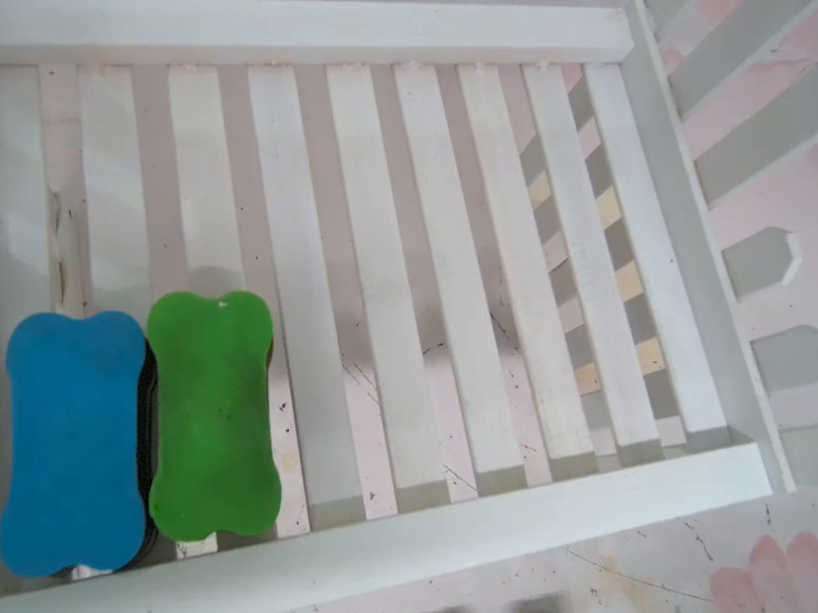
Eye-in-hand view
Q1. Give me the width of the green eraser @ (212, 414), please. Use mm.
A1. About 33 mm

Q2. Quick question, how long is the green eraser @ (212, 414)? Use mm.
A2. About 66 mm

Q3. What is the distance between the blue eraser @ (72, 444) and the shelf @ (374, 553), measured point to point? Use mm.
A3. About 95 mm

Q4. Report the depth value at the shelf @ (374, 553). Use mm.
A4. About 167 mm

